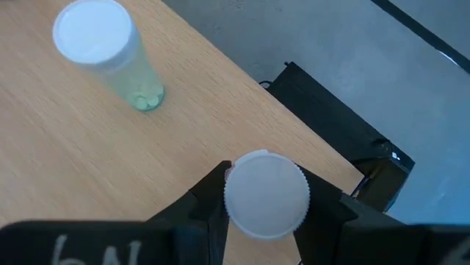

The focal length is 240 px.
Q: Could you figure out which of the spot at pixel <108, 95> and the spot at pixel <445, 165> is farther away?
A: spot at pixel <445, 165>
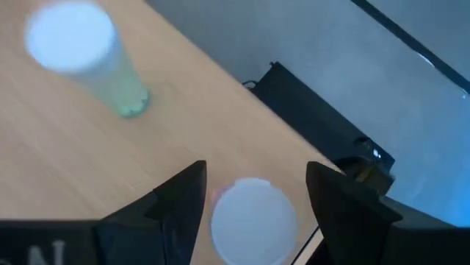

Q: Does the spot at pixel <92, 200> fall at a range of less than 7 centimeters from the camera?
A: No.
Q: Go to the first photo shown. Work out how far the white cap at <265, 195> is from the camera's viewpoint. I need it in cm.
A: 7.4
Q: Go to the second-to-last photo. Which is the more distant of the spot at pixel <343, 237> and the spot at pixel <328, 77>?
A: spot at pixel <328, 77>
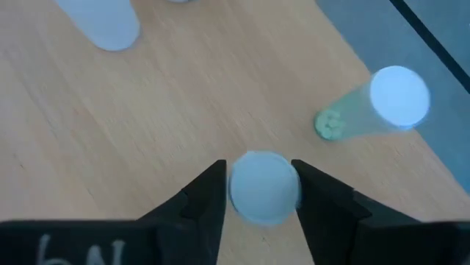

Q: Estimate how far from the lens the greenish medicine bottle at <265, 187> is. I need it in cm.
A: 8.7
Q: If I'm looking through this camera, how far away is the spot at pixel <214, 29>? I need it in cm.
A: 16.3
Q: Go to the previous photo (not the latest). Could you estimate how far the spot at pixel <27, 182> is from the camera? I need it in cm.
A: 12.0
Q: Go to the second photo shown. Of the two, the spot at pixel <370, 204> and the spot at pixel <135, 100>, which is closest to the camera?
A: spot at pixel <370, 204>
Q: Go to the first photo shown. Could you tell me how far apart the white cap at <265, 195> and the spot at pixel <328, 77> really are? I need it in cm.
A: 72.2
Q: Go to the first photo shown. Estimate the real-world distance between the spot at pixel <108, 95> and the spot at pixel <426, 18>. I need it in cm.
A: 106.6
